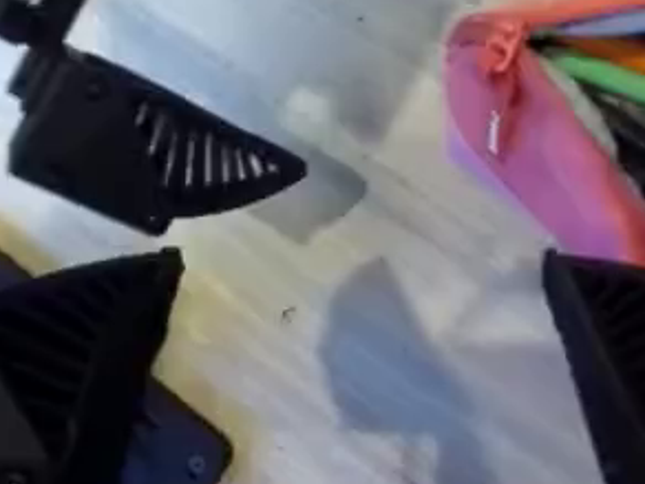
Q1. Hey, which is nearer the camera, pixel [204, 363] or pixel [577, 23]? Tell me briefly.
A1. Pretty sure it's pixel [577, 23].

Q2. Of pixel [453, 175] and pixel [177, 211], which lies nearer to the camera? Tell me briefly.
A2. That's pixel [177, 211].

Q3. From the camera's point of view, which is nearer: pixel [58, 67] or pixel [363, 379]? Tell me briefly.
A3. Pixel [58, 67] is in front.

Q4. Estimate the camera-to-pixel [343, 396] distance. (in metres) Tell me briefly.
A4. Its depth is about 0.379 metres.

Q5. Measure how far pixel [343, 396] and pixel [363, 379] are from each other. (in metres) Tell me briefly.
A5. roughly 0.013 metres

